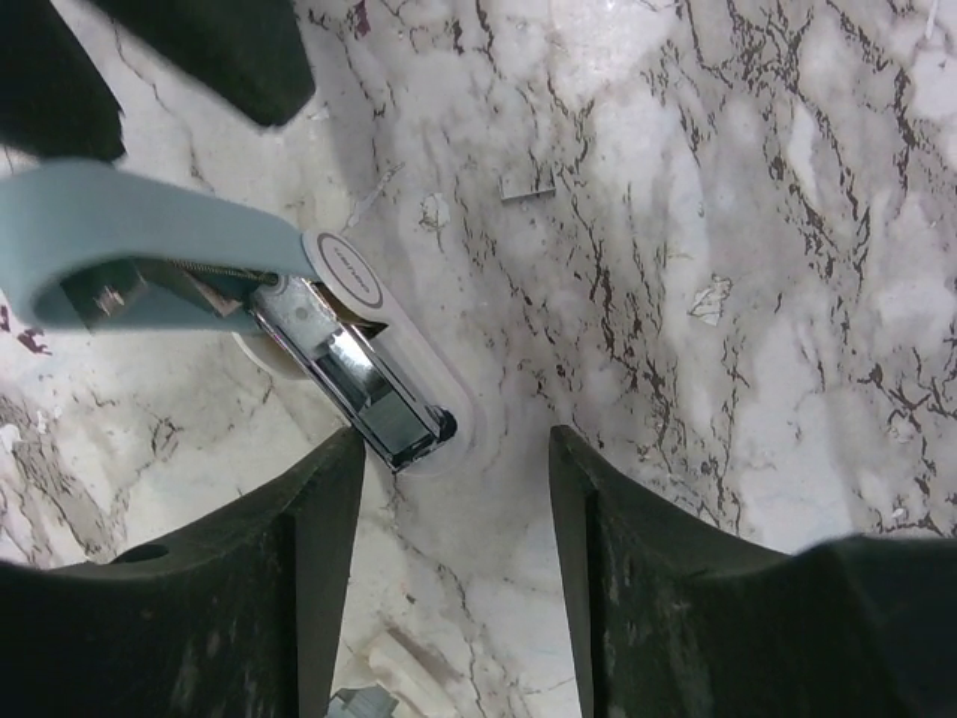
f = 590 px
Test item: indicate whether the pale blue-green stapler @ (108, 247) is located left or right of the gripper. Left.
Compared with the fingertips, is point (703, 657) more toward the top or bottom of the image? Bottom.
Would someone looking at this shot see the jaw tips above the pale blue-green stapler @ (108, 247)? No.
